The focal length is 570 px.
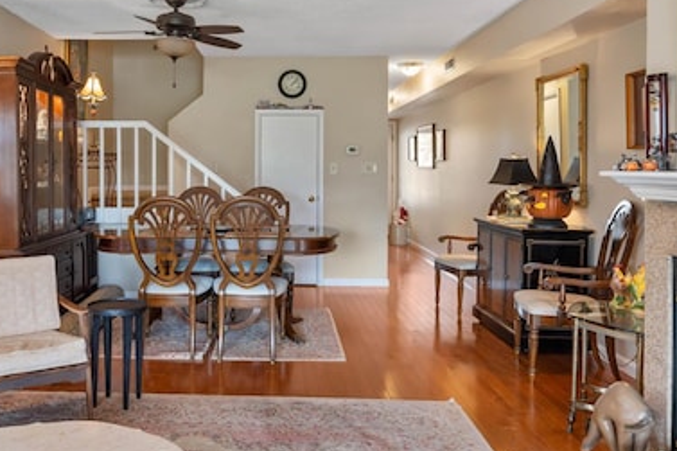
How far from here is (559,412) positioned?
3306mm

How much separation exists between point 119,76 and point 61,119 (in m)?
4.03

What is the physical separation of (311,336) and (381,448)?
1.78 m

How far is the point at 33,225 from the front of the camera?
393 cm

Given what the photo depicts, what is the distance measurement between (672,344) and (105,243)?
3380 millimetres

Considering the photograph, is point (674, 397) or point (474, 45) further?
point (474, 45)

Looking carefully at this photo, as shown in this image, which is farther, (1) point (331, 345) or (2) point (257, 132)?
(2) point (257, 132)

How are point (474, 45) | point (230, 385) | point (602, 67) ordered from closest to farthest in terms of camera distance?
point (230, 385), point (602, 67), point (474, 45)

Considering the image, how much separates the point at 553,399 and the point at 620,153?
1.62m

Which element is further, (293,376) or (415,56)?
(415,56)

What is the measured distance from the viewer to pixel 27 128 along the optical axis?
3837mm

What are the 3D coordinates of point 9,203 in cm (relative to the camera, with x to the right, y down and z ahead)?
(-228, -14, 370)

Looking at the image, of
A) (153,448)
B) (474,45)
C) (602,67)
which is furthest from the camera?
(474,45)

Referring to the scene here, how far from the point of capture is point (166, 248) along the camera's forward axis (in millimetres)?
3812

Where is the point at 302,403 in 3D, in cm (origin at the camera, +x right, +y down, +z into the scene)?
(-21, 95, 317)

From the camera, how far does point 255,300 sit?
3.84 metres

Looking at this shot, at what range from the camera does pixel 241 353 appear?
3991 mm

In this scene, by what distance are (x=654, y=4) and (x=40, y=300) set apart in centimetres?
328

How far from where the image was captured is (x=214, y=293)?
13.5 ft

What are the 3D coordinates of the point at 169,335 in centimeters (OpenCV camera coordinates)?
(-132, 85, 437)

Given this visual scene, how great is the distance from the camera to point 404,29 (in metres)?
5.20

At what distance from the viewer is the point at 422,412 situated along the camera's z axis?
3.16 m

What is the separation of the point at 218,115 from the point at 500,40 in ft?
10.3
